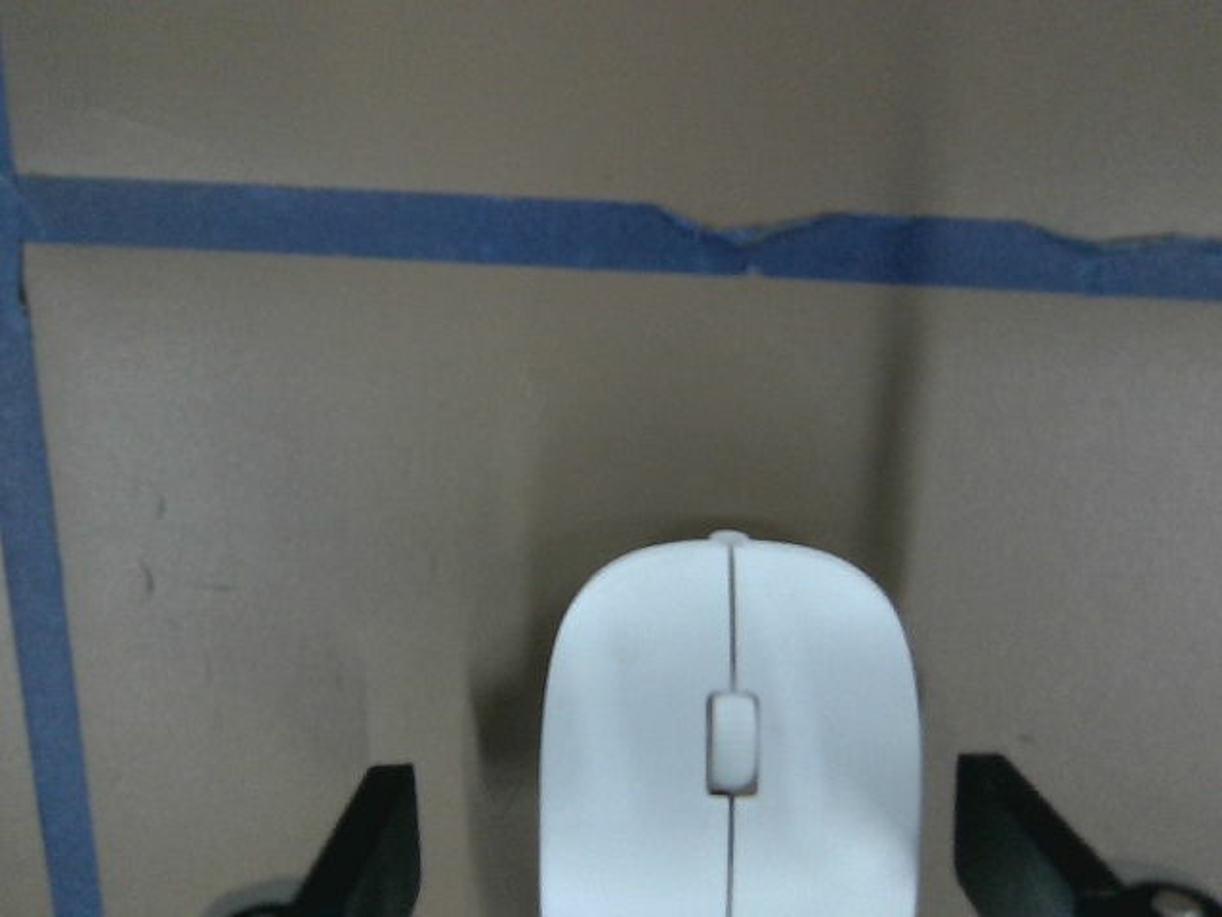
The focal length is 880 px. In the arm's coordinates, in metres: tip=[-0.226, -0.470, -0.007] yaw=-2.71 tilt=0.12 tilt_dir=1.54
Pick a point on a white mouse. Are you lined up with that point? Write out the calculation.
White mouse: pixel (732, 765)
Spot straight below the gripper: (682, 784)
Gap right in the picture ≈ 0.007 m
Gap up in the picture ≈ 0.019 m
Picture right, in the arm's axes = (cos(yaw), sin(yaw)) = (cos(-2.71), sin(-2.71)) = (-0.908, -0.418)
Picture up, in the arm's axes = (-sin(yaw), cos(yaw)) = (0.418, -0.908)
Move = gap right * picture right + gap up * picture up = 0.007 * (-0.908, -0.418) + 0.019 * (0.418, -0.908) = (0.002, -0.020) m
New position = tip + move = (-0.226, -0.470) + (0.002, -0.020) = (-0.224, -0.490) m
Distance to move = sqrt(0.002^2 + (-0.020)^2) = 0.02010 m
Lined up (within 0.02 m)? 0.02010 >= 0.02, so no
